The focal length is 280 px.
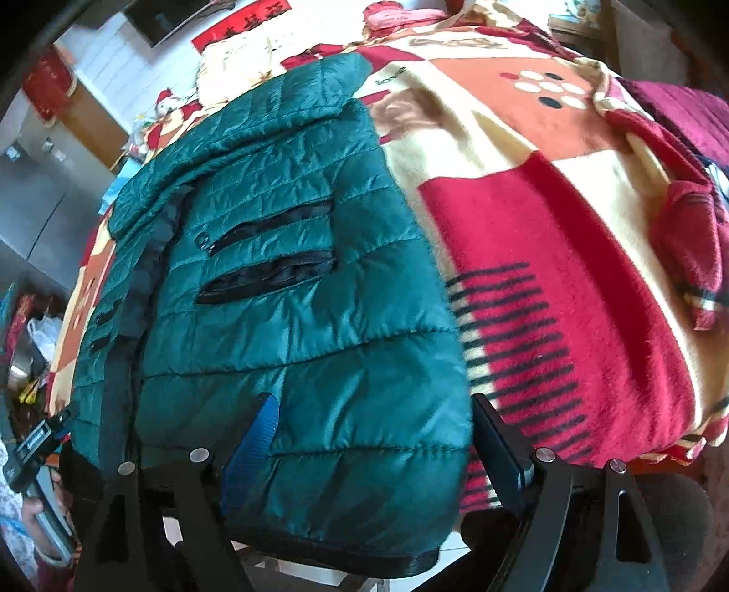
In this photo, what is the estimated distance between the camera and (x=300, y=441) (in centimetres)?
10.4

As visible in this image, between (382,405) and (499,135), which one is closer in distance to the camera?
(382,405)

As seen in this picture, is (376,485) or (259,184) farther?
(259,184)

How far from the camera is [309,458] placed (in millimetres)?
100

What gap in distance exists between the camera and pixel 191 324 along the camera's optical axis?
159mm

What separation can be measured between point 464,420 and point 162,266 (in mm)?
267

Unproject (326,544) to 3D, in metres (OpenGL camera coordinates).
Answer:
(-0.015, -0.084, -0.082)

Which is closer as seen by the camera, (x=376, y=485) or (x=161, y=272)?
(x=376, y=485)

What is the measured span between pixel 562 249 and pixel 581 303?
0.034 meters

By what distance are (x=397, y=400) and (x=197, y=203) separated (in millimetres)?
274

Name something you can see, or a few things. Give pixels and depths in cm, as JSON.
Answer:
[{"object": "patterned blanket", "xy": [570, 255], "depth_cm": 12.6}]

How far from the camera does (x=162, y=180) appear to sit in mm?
246

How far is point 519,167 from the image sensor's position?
158 mm

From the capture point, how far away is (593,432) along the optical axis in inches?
3.75

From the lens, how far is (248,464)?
8.1cm

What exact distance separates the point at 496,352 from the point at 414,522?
0.271 ft

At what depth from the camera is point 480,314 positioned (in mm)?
129

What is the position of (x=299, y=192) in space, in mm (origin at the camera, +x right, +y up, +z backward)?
(-47, 91, -176)
